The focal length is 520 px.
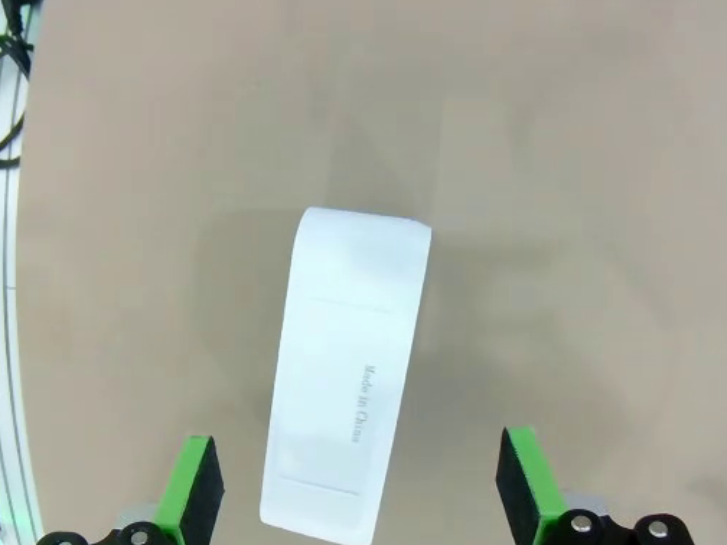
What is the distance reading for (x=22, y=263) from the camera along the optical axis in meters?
0.27

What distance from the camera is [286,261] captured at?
254 millimetres

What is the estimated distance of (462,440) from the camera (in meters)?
0.25

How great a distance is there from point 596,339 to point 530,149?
0.10 m

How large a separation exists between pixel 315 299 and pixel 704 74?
0.755ft

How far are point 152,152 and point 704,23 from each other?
0.30 meters

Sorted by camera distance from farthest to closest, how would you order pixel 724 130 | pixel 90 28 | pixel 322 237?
1. pixel 90 28
2. pixel 724 130
3. pixel 322 237

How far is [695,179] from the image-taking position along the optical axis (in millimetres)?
229

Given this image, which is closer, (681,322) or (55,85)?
(681,322)

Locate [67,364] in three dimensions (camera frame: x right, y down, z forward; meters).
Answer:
(-0.175, 0.053, 0.274)

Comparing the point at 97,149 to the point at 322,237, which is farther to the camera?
the point at 97,149

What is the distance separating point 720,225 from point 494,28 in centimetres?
15.3

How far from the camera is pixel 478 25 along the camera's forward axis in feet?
0.77

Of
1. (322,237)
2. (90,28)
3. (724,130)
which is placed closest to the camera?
(322,237)

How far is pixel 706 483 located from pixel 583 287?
14.6cm

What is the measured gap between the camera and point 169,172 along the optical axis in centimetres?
25.6

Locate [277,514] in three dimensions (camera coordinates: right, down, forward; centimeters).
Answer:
(-3.4, 9.7, 19.4)

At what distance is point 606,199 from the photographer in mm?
235

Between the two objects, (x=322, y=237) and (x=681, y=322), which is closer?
(x=322, y=237)

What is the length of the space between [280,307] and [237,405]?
0.192 feet

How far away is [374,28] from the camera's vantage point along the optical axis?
23.8cm

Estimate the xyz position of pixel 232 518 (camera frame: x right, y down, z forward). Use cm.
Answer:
(-7.4, 14.0, 27.2)

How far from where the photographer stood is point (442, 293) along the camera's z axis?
0.25 meters
